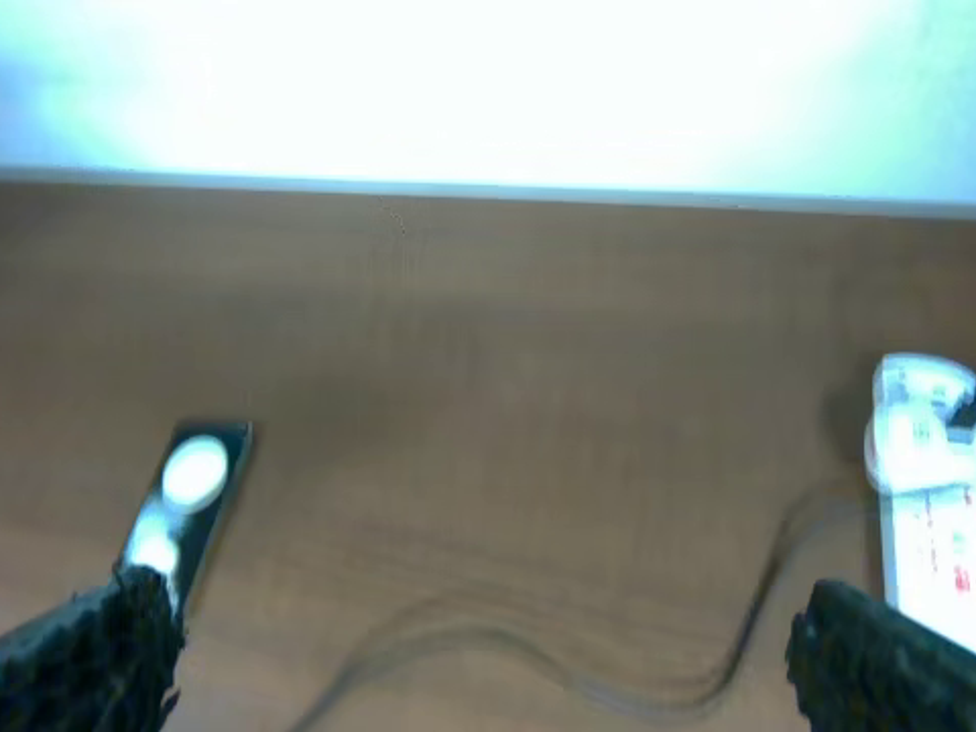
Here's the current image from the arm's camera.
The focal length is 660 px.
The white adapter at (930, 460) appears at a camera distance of 41 cm.
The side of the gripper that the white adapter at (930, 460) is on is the right.
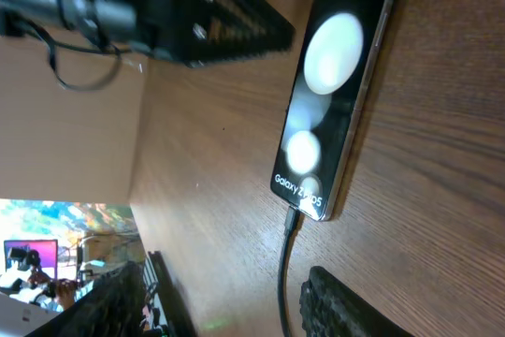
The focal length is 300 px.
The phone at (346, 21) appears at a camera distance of 21 cm.
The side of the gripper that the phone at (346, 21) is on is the right.
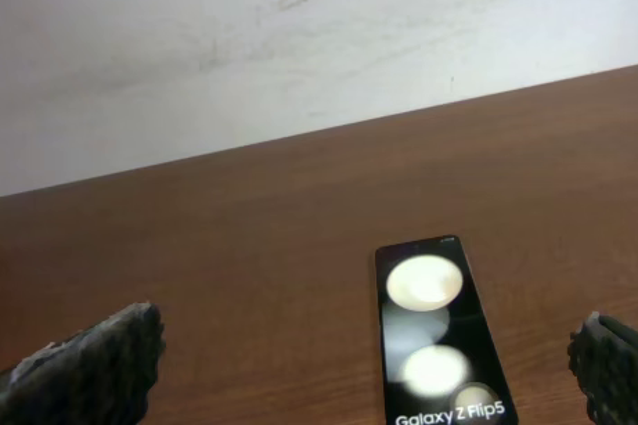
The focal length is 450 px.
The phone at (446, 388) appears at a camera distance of 26 cm.
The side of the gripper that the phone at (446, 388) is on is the right.
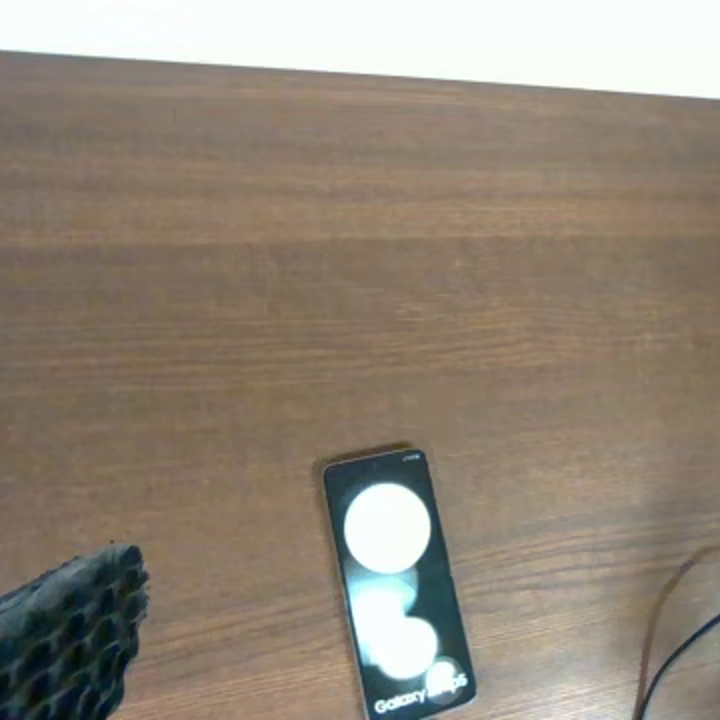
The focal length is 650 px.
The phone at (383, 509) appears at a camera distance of 43 cm.
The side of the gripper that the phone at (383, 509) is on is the left.
